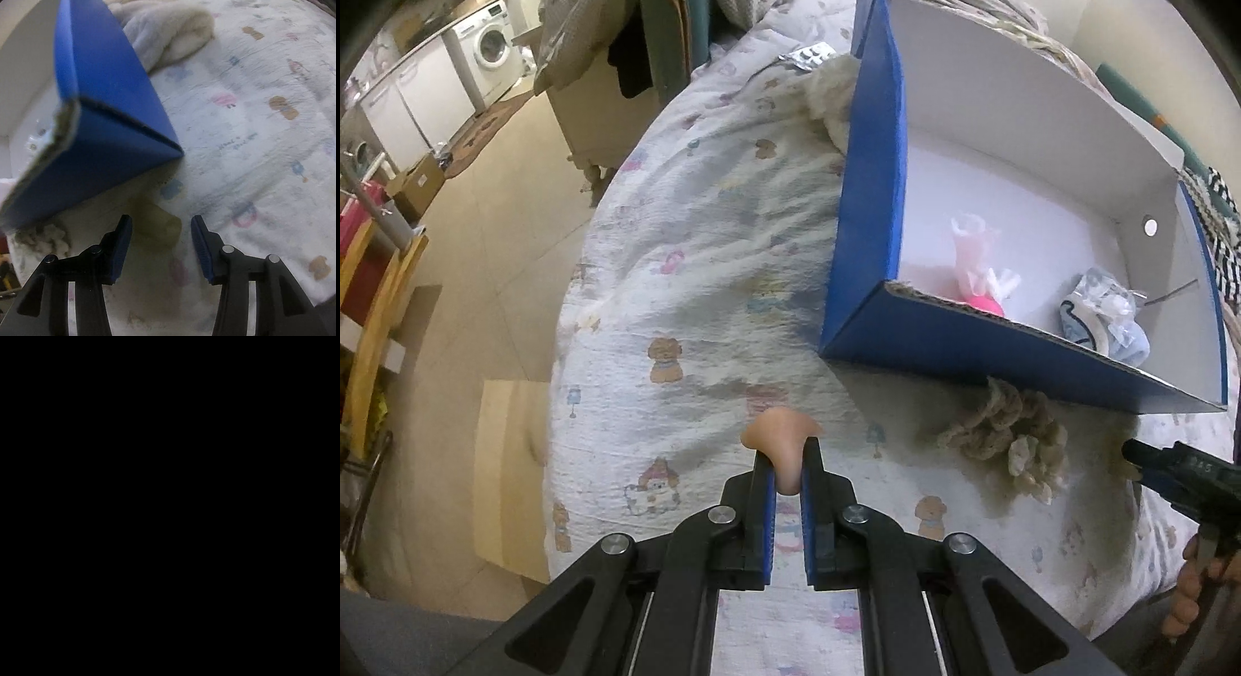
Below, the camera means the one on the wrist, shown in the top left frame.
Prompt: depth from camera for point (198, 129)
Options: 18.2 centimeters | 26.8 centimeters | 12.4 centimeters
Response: 12.4 centimeters

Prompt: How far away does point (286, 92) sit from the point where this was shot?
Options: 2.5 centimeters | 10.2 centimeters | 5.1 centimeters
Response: 10.2 centimeters

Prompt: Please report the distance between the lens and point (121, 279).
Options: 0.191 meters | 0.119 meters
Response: 0.119 meters

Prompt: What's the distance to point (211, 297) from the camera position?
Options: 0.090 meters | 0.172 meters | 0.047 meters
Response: 0.090 meters

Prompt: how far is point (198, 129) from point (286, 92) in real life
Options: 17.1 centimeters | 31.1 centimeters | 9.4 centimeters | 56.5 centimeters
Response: 9.4 centimeters

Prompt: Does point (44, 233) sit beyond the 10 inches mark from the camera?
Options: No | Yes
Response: No

